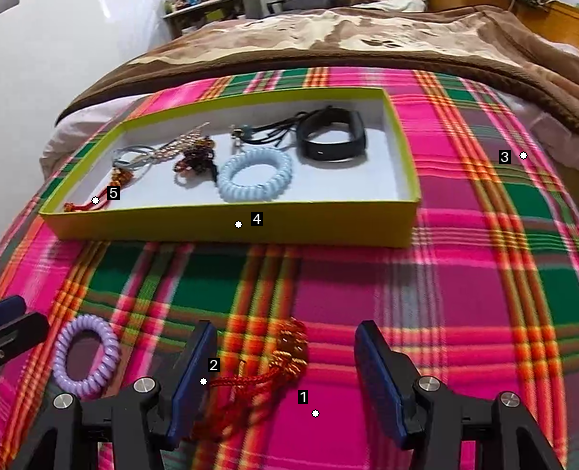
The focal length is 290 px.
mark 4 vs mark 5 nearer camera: Mark 4
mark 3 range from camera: 0.19 m
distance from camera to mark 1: 0.10 m
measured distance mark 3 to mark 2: 0.28 m
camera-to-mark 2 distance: 0.09 m
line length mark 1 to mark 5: 0.24 m
